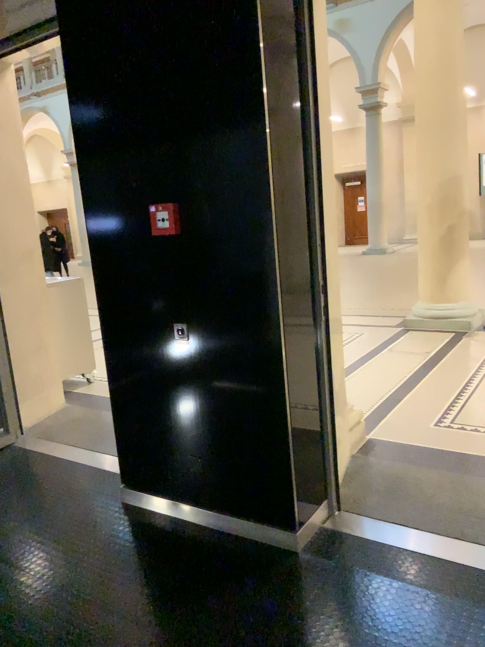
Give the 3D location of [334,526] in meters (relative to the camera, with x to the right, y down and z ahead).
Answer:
(0.43, 0.93, 2.56)

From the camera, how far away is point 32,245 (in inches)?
168

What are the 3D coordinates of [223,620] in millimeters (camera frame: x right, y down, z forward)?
(-73, 1102, 2067)

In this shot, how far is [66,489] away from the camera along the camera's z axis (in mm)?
3202

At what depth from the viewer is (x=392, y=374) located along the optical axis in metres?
4.66

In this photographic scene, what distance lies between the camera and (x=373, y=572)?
221 cm

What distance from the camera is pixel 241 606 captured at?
6.95 feet

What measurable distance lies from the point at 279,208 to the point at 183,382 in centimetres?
92

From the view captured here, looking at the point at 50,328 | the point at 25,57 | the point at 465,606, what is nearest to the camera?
the point at 465,606

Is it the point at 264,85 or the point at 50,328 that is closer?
the point at 264,85

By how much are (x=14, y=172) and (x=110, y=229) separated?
77.4 inches

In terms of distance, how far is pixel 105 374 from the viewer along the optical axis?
2.85 m

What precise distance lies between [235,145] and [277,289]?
22.9 inches

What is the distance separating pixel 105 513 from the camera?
2901 mm

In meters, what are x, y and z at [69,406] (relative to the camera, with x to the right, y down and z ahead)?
(-1.42, 0.68, 4.54)

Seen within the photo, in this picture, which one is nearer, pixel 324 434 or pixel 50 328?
pixel 324 434

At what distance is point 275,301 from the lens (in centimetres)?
222

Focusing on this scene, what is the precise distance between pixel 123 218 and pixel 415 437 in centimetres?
218

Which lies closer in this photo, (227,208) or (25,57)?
(227,208)

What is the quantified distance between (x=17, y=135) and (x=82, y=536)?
2946 millimetres

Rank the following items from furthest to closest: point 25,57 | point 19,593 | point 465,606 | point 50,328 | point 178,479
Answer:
point 50,328, point 25,57, point 178,479, point 19,593, point 465,606

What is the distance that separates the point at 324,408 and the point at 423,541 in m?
0.69

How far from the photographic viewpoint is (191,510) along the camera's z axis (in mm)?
2733
